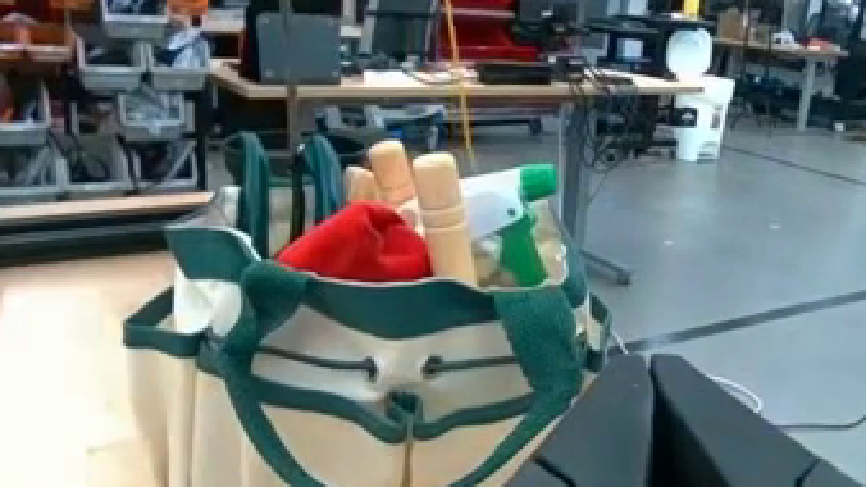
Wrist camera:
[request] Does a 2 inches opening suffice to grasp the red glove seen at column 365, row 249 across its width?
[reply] yep
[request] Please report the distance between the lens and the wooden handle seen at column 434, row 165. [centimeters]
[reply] 32.1 centimeters or so.
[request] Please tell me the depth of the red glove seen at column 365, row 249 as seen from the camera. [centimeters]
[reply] 30.3 centimeters or so.
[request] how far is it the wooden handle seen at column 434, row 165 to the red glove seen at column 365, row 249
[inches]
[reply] Around 1.7 inches.
